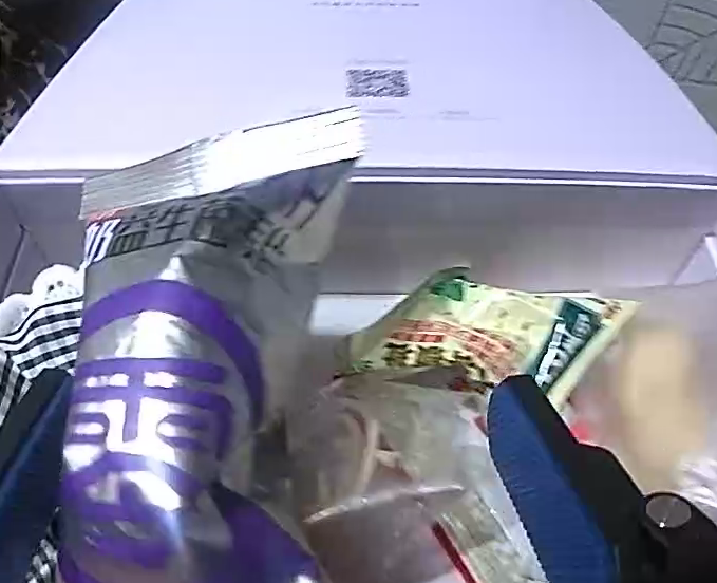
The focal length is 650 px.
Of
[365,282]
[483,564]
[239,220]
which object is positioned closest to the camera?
[239,220]

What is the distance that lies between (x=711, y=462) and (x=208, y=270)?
0.522ft

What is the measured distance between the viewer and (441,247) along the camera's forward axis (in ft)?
0.611

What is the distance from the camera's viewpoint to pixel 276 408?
110mm

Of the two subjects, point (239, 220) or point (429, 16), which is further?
point (429, 16)

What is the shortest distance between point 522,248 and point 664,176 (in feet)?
0.155

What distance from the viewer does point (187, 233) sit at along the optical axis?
0.105 metres

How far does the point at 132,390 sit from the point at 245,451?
0.067 feet

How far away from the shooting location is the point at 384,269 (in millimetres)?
194

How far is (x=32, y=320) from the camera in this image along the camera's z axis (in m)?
0.120

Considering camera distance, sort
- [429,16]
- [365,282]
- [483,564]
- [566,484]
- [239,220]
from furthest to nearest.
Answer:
[429,16]
[365,282]
[483,564]
[239,220]
[566,484]

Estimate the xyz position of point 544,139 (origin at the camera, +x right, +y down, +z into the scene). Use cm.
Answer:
(5.3, -4.1, 17.4)

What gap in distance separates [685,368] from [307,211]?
0.404ft

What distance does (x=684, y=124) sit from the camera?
0.185 m

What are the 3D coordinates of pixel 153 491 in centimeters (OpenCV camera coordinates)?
(-2.7, 2.8, 8.3)

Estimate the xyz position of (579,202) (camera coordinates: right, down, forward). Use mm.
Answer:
(61, -23, 171)

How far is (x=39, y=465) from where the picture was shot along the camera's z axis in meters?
0.088

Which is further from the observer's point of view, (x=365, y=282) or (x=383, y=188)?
(x=365, y=282)

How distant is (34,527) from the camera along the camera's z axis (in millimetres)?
84

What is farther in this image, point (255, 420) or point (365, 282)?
point (365, 282)

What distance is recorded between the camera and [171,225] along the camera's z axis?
10.8 cm

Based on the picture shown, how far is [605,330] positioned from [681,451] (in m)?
0.044

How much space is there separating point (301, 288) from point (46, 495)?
0.058 meters
